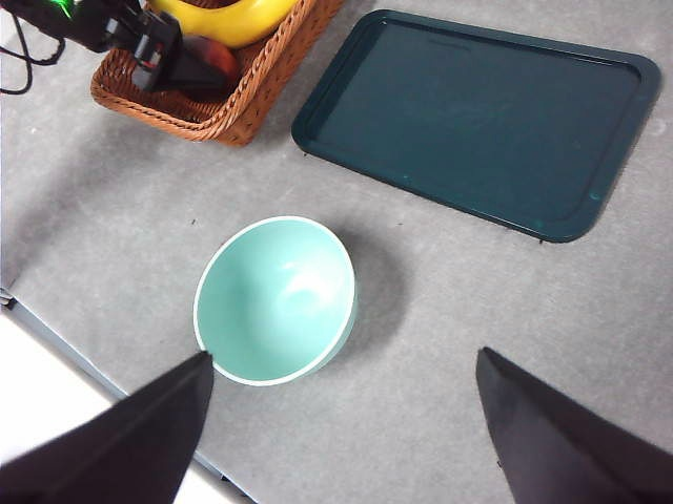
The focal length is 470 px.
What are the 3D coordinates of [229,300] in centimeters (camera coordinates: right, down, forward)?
(-8.5, 3.7, 34.9)

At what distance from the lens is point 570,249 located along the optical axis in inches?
12.86

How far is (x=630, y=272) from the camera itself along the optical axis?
310 millimetres

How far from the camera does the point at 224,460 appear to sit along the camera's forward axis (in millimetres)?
347

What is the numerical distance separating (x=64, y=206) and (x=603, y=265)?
51.0 centimetres

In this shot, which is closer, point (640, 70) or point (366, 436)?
point (366, 436)

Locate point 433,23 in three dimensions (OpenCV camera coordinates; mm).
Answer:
(81, -208, 435)

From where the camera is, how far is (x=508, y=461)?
0.104 m

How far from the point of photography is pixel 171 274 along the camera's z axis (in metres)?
0.428

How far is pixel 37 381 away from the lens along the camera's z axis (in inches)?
16.89

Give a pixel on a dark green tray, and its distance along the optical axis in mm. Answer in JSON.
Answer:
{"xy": [473, 117], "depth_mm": 388}

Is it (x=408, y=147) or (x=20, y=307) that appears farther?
(x=20, y=307)

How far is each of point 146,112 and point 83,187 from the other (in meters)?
0.142

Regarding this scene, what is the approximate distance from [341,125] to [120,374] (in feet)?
0.947

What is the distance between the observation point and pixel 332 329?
0.350 m

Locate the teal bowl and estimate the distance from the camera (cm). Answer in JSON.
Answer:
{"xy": [276, 299], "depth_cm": 37.3}

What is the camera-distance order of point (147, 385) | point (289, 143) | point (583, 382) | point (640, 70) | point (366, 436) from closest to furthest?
1. point (147, 385)
2. point (583, 382)
3. point (366, 436)
4. point (640, 70)
5. point (289, 143)

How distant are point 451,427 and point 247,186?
0.889 ft

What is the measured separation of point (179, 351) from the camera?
0.395m
